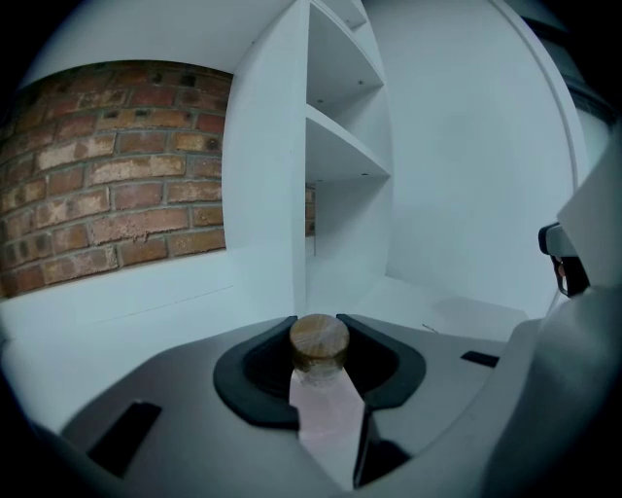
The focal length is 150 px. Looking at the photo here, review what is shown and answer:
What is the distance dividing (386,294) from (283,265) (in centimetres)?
23.8

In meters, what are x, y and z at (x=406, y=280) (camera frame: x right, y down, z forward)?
(0.422, 0.147, 0.581)

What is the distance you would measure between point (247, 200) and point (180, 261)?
0.701 feet

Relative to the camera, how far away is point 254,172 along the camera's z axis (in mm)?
144

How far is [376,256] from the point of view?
1.115 ft

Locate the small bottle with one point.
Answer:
(321, 370)

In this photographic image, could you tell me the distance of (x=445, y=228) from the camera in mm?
441

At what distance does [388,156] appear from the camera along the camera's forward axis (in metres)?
0.273

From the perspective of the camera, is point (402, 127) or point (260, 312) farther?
point (402, 127)

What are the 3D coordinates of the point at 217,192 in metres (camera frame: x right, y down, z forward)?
(-0.228, -0.134, 0.305)

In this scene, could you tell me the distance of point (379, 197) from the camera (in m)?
0.307

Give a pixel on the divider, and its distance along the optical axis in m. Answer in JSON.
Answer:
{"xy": [267, 184], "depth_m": 0.129}

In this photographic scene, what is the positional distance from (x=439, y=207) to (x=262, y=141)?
2.047 feet

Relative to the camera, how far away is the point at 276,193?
0.122 meters

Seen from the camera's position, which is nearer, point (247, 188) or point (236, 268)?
point (247, 188)

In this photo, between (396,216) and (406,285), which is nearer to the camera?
(406,285)

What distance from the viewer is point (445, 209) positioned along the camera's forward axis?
43.0 centimetres

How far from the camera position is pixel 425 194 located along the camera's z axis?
473 mm

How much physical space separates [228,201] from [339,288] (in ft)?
0.857
